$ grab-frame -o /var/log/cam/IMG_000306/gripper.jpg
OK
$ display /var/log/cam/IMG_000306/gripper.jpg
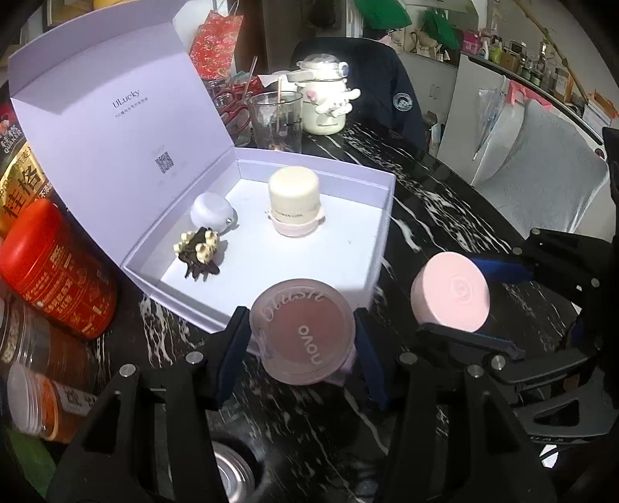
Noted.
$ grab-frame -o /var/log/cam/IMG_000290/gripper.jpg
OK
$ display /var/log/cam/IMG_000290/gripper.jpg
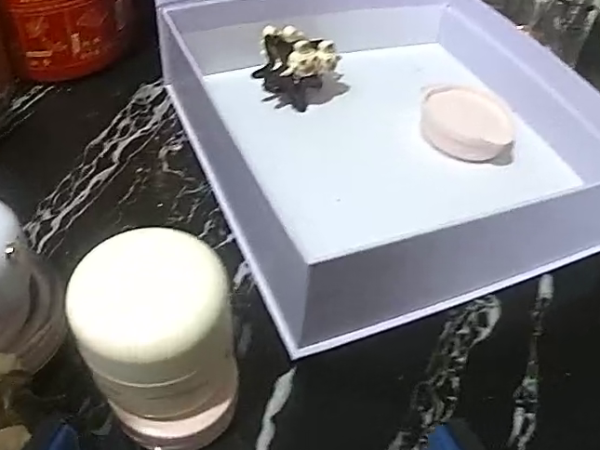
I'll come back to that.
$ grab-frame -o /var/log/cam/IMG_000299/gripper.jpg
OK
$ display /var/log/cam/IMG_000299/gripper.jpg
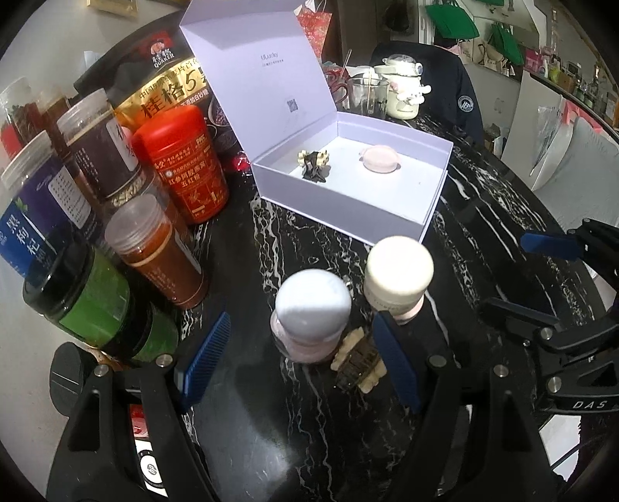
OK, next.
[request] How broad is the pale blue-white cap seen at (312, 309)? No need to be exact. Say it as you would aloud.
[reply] five centimetres
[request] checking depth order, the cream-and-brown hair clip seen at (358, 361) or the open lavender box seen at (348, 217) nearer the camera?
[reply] the cream-and-brown hair clip
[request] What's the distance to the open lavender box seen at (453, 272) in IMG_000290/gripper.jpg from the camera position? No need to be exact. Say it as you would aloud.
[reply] twenty-four centimetres
